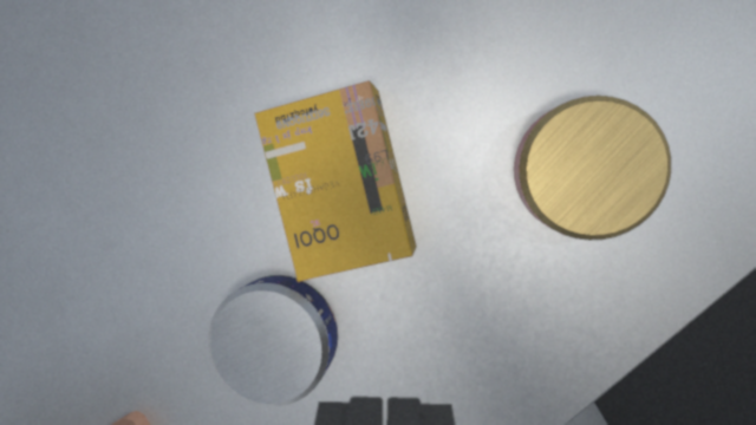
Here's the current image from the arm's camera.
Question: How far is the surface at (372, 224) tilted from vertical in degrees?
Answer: 90

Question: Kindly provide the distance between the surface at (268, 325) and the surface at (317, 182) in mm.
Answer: 101

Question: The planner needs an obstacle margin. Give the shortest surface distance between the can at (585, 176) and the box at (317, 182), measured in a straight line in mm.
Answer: 73

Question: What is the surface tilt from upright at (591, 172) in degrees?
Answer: 90

